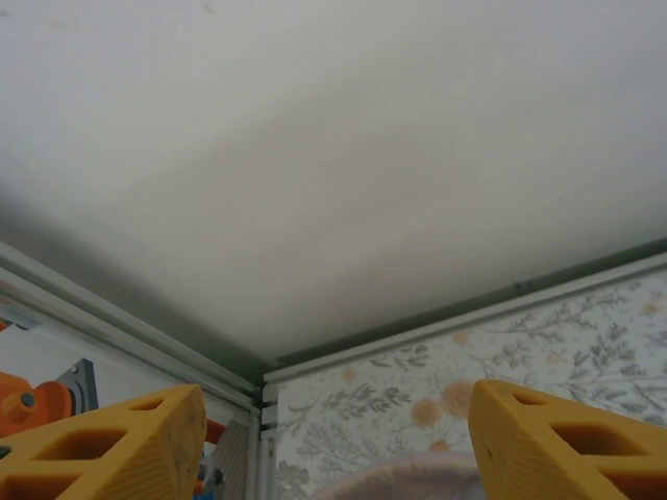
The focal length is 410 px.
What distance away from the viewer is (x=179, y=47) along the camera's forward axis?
0.898 feet

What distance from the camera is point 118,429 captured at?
0.071 metres

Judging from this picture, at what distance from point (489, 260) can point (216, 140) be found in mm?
309

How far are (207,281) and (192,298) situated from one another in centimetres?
4.2

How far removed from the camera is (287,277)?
18.18 inches

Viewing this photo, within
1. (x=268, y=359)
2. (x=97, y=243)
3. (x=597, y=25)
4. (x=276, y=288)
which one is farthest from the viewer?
(x=268, y=359)

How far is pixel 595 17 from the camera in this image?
26.7 cm

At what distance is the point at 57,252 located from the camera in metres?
0.396

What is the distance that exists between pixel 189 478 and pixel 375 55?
0.275 meters

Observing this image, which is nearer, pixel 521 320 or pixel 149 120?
pixel 149 120

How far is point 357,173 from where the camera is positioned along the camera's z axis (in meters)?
0.357

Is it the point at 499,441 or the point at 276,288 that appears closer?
the point at 499,441

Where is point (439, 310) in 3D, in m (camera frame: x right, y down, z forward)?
(0.139, 0.077, 0.518)

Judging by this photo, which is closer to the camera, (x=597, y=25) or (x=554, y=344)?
(x=597, y=25)

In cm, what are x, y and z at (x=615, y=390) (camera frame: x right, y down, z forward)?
(25.1, 12.3, 35.6)

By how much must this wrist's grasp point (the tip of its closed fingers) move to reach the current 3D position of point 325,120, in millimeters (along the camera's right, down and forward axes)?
(-4, -136, 224)

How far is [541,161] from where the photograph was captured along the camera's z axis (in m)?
0.353

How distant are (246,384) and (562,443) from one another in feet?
1.750

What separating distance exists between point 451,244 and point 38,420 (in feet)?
1.341

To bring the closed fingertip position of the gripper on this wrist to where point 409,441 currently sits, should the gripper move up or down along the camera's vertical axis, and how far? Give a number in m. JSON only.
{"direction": "down", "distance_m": 0.160}

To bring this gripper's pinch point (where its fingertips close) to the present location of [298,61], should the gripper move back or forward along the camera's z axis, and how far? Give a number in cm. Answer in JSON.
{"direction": "forward", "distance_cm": 19.0}

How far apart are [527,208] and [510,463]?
0.365 meters

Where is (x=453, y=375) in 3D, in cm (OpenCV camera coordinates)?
(13.2, 13.2, 43.2)

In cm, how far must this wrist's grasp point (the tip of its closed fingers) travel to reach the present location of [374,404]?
39.0

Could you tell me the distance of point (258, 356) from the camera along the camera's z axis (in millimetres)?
600

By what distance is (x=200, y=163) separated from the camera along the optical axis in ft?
1.127

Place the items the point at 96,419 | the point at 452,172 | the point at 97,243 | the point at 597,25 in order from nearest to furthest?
the point at 96,419 < the point at 597,25 < the point at 452,172 < the point at 97,243
